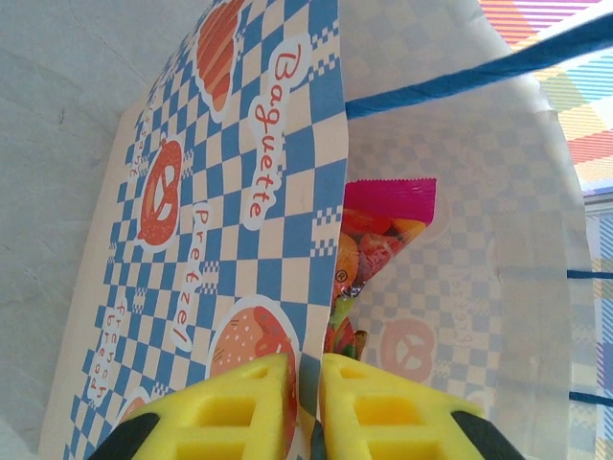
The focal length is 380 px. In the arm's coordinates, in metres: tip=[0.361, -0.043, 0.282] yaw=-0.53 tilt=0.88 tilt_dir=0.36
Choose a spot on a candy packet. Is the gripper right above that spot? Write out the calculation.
Candy packet: pixel (386, 213)
Going straight down, the gripper lands at: (217, 353)
Offset right in the picture: about 0.112 m
Offset up in the picture: about 0.069 m
Picture right, in the arm's axes = (cos(yaw), sin(yaw)) = (cos(-0.53), sin(-0.53)) = (0.863, -0.506)
Picture up, in the arm's axes = (-sin(yaw), cos(yaw)) = (0.506, 0.863)
Move = offset right * picture right + offset up * picture up = 0.112 * (0.863, -0.506) + 0.069 * (0.506, 0.863) = (0.132, 0.003) m
New position = tip + move = (0.361, -0.043) + (0.132, 0.003) = (0.493, -0.040) m
Length of the move = sqrt(0.132^2 + 0.003^2) = 0.132 m
Lined up (within 0.02 m)? 0.132 >= 0.02, so no
